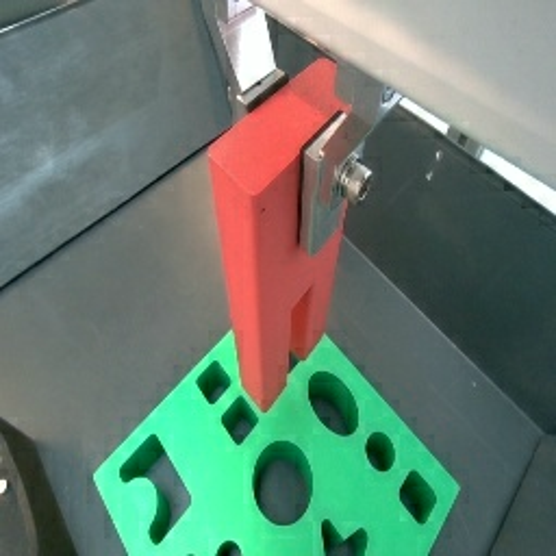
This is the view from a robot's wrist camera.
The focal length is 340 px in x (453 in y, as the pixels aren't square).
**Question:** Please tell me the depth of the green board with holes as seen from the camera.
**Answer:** 30.3 centimetres.

